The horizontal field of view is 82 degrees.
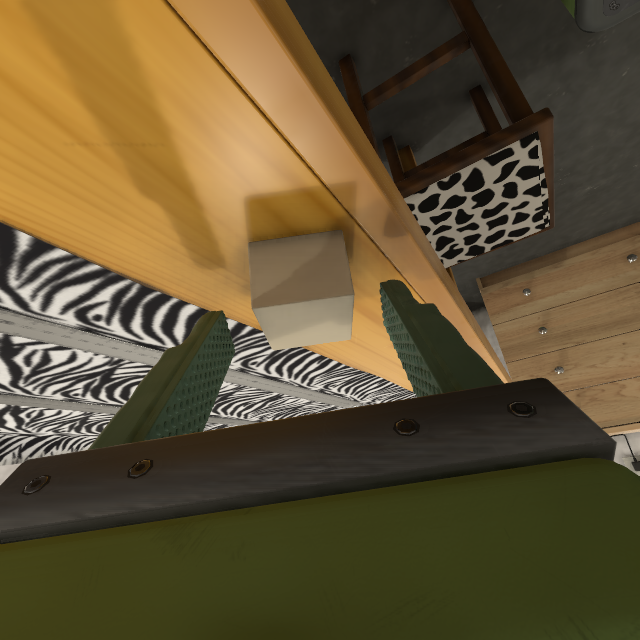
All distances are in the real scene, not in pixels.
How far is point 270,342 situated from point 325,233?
2.41 inches

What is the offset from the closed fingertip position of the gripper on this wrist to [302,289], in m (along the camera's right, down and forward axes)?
(0.000, -0.012, -0.032)

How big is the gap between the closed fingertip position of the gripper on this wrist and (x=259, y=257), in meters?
0.04

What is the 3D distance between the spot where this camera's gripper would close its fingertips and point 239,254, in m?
0.04

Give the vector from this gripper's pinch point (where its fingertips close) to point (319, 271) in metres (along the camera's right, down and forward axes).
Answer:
(0.007, -0.020, -0.029)

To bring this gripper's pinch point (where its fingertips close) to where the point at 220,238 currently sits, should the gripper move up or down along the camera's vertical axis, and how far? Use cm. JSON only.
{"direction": "up", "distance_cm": 3.4}

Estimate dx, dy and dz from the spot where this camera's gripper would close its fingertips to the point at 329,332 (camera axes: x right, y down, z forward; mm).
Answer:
(12, 7, -1)

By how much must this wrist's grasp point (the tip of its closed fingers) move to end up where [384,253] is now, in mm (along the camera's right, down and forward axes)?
(41, -33, 4)

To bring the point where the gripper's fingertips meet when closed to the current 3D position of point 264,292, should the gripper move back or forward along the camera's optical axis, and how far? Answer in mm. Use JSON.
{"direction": "back", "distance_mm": 32}

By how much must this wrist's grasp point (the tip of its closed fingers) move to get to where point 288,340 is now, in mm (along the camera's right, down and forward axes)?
(-8, 11, 2)

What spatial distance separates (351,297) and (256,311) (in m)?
0.04

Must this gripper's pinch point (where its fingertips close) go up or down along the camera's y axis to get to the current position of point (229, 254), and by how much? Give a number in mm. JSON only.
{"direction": "up", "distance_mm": 30}

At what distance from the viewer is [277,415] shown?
1.743 feet

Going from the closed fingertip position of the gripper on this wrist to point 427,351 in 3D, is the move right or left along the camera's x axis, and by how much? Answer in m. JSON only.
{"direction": "right", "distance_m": 0.040}

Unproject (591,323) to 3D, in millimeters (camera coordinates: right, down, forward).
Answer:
(1145, 15, 1556)

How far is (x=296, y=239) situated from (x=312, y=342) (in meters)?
0.06

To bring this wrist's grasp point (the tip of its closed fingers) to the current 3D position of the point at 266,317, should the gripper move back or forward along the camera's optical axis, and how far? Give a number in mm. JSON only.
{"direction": "back", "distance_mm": 26}

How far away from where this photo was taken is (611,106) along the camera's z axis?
104.0 centimetres

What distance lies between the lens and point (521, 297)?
172.8cm

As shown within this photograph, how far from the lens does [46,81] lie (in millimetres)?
95
